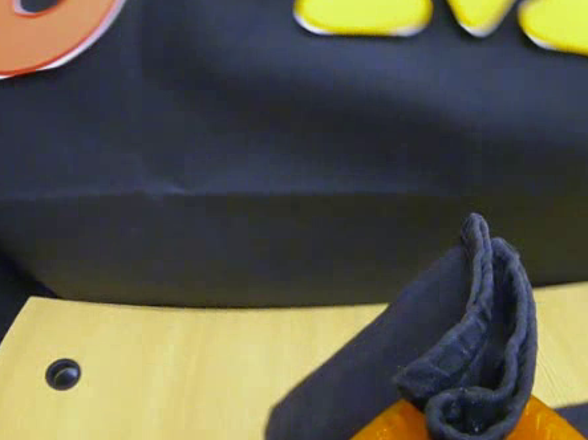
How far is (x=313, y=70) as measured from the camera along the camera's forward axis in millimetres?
350

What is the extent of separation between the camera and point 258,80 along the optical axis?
361mm

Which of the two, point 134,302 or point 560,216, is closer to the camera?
point 560,216

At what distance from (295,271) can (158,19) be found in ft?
1.071

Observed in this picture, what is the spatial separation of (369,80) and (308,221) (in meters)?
0.169

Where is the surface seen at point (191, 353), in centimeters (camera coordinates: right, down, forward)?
(-12.7, 16.2, 45.4)

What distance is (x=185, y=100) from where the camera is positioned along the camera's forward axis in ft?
1.243

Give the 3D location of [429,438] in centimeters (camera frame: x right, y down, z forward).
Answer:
(2.9, 6.6, 9.5)

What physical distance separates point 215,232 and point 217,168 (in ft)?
0.260

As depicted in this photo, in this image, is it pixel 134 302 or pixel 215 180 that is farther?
pixel 134 302

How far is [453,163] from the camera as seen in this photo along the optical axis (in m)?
0.379

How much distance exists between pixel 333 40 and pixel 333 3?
38 mm

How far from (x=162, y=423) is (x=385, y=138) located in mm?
378

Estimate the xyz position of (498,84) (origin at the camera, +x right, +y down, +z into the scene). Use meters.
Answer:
(0.176, -0.144, 0.334)

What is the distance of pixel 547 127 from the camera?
0.348 m

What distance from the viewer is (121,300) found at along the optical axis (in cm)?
52.2

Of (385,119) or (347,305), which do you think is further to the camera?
(347,305)

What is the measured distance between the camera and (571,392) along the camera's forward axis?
309 mm

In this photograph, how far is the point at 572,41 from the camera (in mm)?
304

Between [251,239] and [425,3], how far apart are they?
1.007 ft

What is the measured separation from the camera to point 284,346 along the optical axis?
17.87 inches
